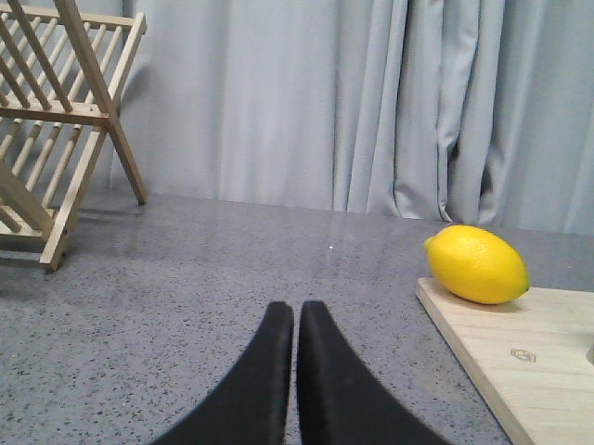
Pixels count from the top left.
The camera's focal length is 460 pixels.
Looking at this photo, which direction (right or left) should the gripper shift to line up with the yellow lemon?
right
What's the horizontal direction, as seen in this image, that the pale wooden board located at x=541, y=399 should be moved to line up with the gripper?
left
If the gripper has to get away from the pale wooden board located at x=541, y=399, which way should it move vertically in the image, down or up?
up
